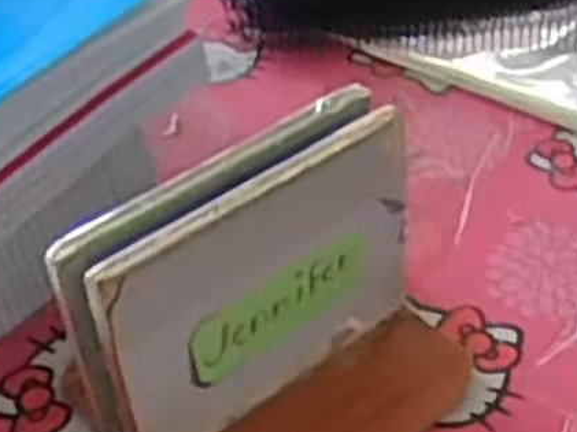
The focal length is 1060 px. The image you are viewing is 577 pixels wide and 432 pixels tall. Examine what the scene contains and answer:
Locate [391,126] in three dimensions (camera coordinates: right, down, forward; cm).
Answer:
(4.2, -3.6, 43.4)

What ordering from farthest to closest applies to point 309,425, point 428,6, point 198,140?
point 428,6, point 198,140, point 309,425

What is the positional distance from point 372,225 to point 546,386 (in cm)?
11.0

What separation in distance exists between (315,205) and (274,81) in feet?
0.841

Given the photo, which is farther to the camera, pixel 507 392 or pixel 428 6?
pixel 428 6

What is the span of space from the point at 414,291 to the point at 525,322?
56 mm

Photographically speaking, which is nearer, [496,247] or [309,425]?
[309,425]

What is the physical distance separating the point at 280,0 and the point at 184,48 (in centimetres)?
16.3

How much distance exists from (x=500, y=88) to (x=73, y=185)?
0.269m

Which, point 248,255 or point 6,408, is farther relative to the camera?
point 6,408

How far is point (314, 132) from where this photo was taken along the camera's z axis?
1.431ft

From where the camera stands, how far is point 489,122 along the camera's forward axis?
2.010ft

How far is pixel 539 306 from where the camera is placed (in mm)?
513

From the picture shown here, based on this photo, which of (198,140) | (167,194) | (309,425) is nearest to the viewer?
(167,194)

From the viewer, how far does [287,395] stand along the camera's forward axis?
0.466 meters

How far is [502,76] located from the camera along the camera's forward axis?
2.117 feet

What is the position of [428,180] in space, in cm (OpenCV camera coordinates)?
(7.7, -2.0, 58.3)

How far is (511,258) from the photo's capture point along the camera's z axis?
536mm

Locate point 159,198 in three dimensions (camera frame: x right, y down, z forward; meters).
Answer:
(-0.048, -0.007, 0.404)

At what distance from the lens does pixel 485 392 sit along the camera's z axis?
1.544ft

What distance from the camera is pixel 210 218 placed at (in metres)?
0.397

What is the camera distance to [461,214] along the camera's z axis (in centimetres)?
56.1

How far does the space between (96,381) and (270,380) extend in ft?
0.263
